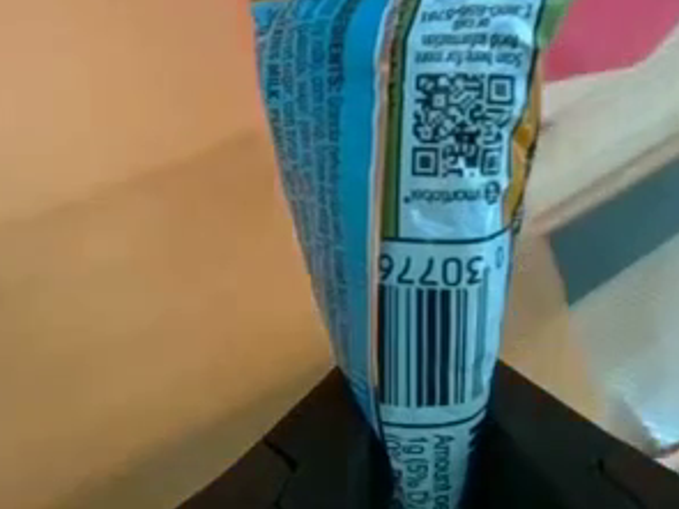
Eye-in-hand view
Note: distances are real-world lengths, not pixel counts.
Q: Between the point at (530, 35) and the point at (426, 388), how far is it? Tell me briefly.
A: 3.8 centimeters or so.
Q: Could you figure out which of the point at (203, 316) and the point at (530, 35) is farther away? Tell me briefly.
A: The point at (203, 316), by depth.
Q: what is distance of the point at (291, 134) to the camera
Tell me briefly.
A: Depth: 8.8 centimeters.
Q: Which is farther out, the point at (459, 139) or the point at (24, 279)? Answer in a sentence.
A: The point at (24, 279) sits farther back.
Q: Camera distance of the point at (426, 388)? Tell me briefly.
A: Around 8.0 centimeters.
